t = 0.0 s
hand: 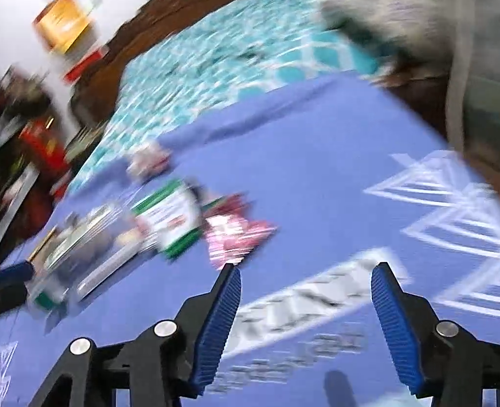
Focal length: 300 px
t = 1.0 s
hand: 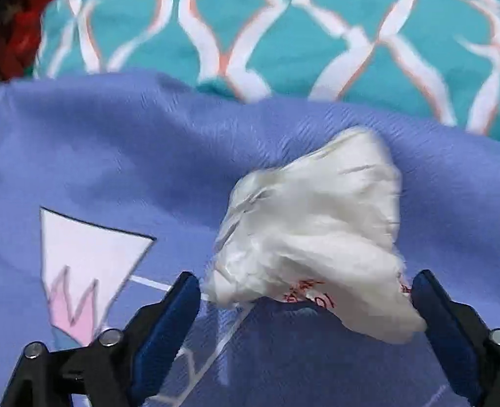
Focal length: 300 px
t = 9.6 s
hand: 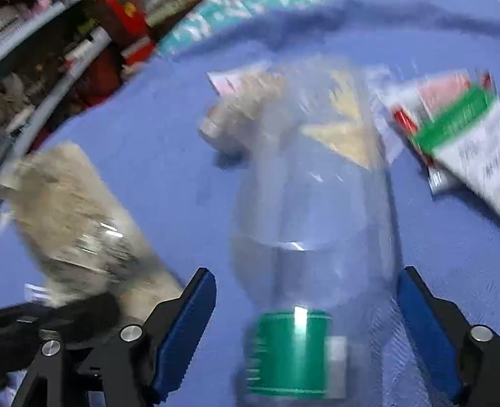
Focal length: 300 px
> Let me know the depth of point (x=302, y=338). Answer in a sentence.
Relative to the camera, point (x=302, y=338) sits at a depth of 9.3 cm.
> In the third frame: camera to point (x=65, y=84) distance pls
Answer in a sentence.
The camera sees point (x=65, y=84) at a depth of 119.8 cm.
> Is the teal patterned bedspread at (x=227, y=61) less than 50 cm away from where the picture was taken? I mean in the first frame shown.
No.
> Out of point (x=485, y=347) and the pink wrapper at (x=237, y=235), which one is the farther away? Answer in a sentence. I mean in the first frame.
Of point (x=485, y=347) and the pink wrapper at (x=237, y=235), the more distant from the viewpoint is the pink wrapper at (x=237, y=235).
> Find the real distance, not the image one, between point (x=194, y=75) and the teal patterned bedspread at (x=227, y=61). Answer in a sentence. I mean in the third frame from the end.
Measured in 3D, the distance from point (x=194, y=75) to the teal patterned bedspread at (x=227, y=61) is 21.4 cm.
